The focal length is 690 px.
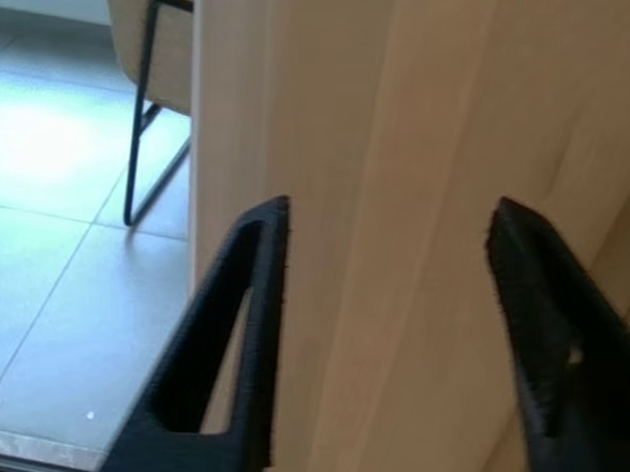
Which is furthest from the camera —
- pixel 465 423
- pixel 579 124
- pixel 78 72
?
pixel 78 72

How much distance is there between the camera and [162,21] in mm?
1380

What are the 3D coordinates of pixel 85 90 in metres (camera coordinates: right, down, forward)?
(-0.736, -0.467, 2.266)

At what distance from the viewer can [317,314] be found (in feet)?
1.317

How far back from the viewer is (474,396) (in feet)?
1.352

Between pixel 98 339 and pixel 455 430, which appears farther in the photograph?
pixel 98 339

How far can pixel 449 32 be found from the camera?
0.279 meters

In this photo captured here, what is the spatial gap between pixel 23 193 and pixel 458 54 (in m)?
1.798

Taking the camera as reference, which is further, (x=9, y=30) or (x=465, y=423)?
(x=9, y=30)

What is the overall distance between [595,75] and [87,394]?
1.362 meters

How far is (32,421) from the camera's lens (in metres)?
1.388

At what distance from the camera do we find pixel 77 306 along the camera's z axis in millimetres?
1611

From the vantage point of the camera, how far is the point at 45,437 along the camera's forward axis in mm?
1365

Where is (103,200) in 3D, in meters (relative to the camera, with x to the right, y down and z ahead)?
(-0.566, -0.095, 1.891)

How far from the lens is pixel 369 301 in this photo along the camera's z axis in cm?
38.3

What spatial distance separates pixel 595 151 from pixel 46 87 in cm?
222.4

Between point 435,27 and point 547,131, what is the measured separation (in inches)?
2.63

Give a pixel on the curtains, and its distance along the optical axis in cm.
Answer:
(387,93), 30.3 cm
